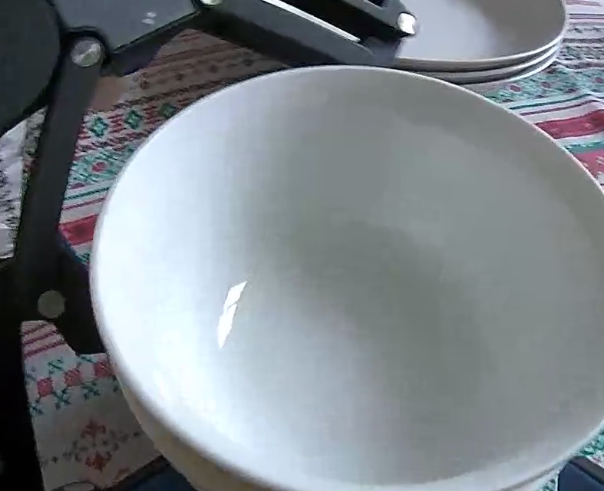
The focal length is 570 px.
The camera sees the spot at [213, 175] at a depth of 13 centimetres.
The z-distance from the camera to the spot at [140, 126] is 27 centimetres.
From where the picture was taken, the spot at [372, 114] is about 14 centimetres away.
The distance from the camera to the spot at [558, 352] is 11 centimetres.
